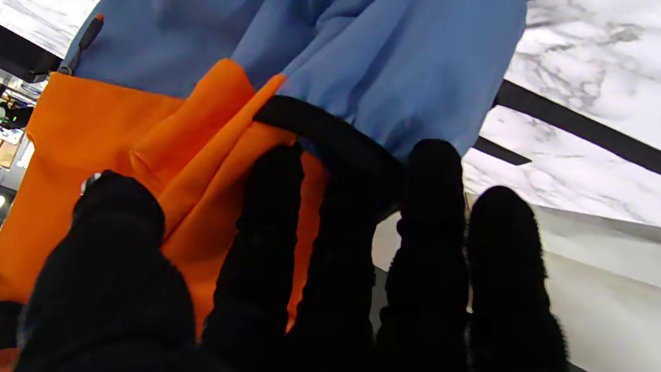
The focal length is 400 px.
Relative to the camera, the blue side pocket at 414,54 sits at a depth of 13.3 centimeters.
